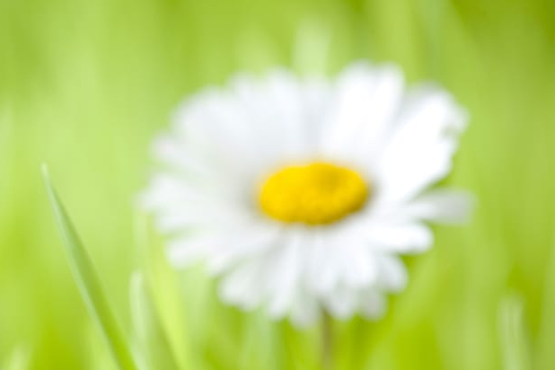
Is the yellow flower center in excess of 0.3 m from the lens? Answer yes or no.

No.

how far away is the spot at pixel (322, 143) from the white daisy at (306, 187)
Tell me briefly.

Estimated: 0.011 m.

Seen from the camera, which is farther off, the green blade of grass at (118, 345) or the spot at pixel (322, 143)? Tell me briefly.

I think the spot at pixel (322, 143).

Is the spot at pixel (267, 250) or is the spot at pixel (29, 268) the farther one from the camera? Tell me briefly.

The spot at pixel (29, 268) lies farther out.

